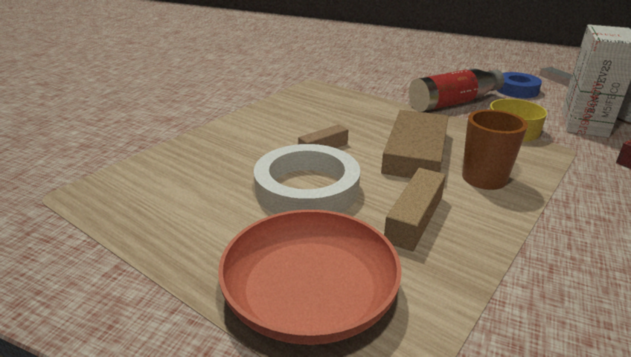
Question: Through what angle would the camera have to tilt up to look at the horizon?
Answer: 32 degrees

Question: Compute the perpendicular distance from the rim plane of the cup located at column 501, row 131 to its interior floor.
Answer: 0.062 meters

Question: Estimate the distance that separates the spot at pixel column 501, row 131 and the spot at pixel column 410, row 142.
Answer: 0.101 meters

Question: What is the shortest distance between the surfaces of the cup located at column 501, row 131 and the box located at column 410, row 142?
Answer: 0.021 meters

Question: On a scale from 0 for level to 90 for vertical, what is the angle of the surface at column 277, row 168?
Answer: 90 degrees

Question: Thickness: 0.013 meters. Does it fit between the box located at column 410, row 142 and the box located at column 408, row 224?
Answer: yes

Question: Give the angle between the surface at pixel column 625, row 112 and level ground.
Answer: 90 degrees

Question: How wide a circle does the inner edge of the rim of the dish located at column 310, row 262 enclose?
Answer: 0.127 meters

